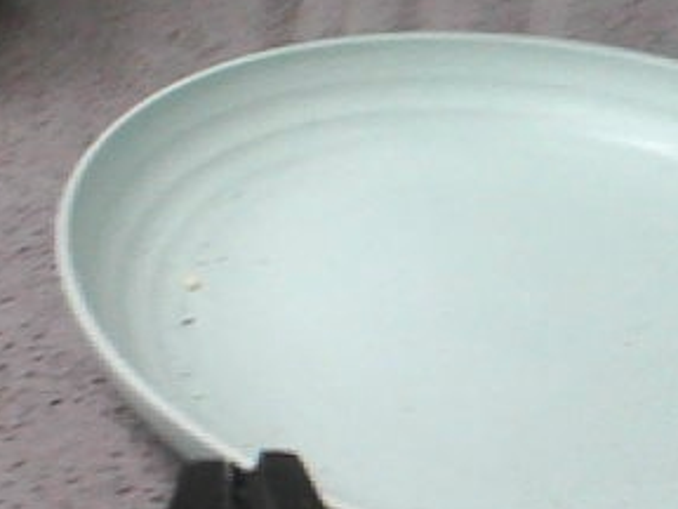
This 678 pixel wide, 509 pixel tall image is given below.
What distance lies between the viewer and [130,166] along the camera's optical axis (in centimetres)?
27.6

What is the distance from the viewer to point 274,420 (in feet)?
0.749

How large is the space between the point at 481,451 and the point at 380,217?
0.086 meters

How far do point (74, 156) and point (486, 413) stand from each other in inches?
5.87

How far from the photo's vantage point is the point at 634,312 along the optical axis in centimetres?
26.7

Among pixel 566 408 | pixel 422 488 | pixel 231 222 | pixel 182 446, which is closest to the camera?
pixel 182 446

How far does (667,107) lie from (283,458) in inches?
9.34

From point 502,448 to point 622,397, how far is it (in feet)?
0.104

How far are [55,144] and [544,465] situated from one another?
0.175 metres

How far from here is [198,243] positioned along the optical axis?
10.94 inches

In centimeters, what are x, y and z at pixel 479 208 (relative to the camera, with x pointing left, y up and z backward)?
(-3.6, 1.2, -30.1)

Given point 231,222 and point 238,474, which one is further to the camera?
point 231,222

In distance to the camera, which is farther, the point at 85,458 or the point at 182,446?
the point at 85,458

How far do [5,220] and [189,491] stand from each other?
0.202 meters

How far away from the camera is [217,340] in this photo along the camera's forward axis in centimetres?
24.8

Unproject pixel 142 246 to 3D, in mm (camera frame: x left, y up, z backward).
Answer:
(46, 2, -268)

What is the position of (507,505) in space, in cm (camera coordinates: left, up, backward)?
(-3.0, -4.6, -21.4)

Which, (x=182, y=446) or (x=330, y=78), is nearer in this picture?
(x=182, y=446)

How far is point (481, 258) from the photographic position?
0.927ft

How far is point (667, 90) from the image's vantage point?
32.3 centimetres

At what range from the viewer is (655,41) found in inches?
16.53

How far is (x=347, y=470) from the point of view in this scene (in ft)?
0.715

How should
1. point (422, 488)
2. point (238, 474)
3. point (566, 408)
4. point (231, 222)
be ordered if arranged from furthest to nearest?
point (231, 222) → point (566, 408) → point (422, 488) → point (238, 474)
